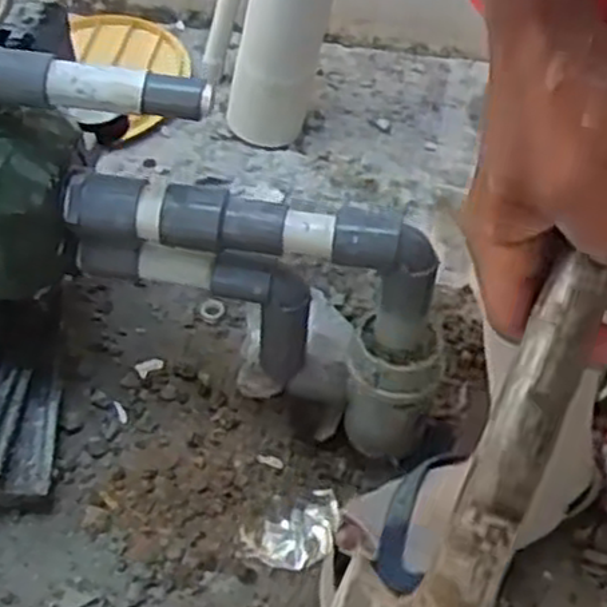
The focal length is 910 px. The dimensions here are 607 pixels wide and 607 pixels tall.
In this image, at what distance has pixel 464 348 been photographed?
862mm

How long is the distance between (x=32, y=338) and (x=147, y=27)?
543 millimetres

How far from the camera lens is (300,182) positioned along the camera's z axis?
3.385 feet

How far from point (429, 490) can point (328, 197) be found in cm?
40.1

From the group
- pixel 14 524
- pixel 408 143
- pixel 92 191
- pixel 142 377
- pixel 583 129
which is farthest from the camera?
pixel 408 143

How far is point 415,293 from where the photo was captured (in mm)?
705

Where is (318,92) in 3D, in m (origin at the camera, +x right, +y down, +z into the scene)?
(0.019, -0.266, 1.147)

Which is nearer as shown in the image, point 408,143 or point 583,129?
point 583,129

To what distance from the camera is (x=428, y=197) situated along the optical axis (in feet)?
3.363

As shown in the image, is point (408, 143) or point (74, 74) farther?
point (408, 143)

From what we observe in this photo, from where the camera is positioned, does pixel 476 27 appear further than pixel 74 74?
Yes

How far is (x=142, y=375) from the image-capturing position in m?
0.844

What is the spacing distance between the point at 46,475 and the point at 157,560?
0.384ft

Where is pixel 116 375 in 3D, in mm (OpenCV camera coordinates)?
(-176, 67, 852)

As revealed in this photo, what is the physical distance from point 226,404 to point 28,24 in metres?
0.376

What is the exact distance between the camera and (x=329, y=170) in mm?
1046

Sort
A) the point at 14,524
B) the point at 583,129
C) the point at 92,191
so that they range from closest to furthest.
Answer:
1. the point at 583,129
2. the point at 92,191
3. the point at 14,524

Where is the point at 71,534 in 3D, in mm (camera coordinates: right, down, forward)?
(-190, 189, 746)

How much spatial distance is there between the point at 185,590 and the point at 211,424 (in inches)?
6.01

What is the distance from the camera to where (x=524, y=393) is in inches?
13.77

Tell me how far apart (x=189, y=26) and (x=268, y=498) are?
0.703 metres

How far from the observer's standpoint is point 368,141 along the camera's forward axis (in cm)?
107.5

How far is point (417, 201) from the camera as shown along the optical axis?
39.98 inches
